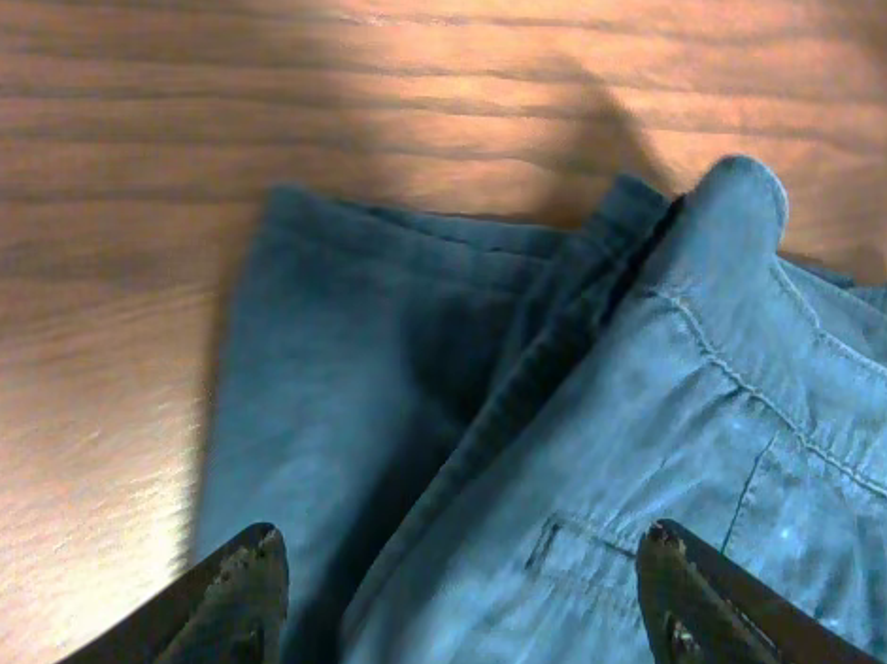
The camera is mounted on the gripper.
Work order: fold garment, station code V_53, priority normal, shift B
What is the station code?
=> The station code is V_53.
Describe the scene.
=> A blue garment with visible stitching lies folded and slightly rumpled on a brown wood-grain surface. Two dark gripper fingers reach in from the bottom edge. Light reflects off the surface at the left, and part of the view is blurred.
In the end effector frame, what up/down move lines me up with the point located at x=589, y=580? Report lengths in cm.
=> Roughly 8.0 centimetres down.
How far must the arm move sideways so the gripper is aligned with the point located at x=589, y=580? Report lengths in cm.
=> For the point located at x=589, y=580: 4.0 centimetres to the right.
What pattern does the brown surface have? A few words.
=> wood grain lines
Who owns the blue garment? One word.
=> Unknown
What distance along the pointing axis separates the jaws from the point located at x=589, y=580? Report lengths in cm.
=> Estimated 6.7 centimetres.
